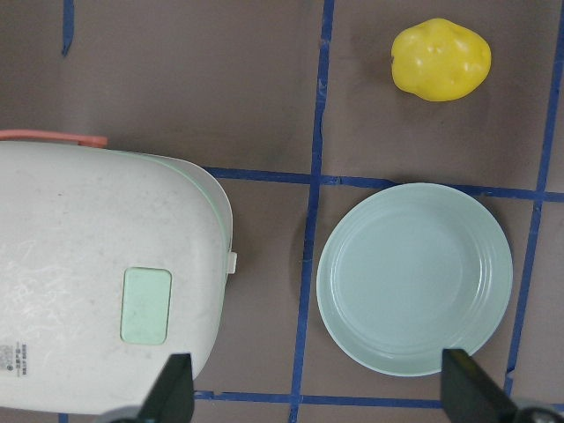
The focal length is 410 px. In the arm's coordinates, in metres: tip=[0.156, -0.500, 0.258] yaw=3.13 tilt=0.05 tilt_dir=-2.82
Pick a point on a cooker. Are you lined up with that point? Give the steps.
Cooker: pixel (96, 265)
Spot straight below the gripper: (285, 248)
Offset right in the picture ≈ -0.113 m
Offset up in the picture ≈ 0.025 m, after correcting for the viewing angle (in raw pixels, the point is below the landing spot)
Picture right, in the arm's axes = (cos(yaw), sin(yaw)) = (cos(3.13), sin(3.13)) = (-1.000, 0.012)
Picture up, in the arm's axes = (-sin(yaw), cos(yaw)) = (-0.012, -1.000)
Move = offset right × picture right + offset up × picture up = -0.113 × (-1.000, 0.012) + 0.025 × (-0.012, -1.000) = (0.113, -0.026) m
New position = tip + move = (0.156, -0.500) + (0.113, -0.026) = (0.269, -0.526) m
Distance to move = √(0.113² + (-0.026)²) = 0.116 m
Lined up (within 0.02 m)? 0.116 ≥ 0.02, so no
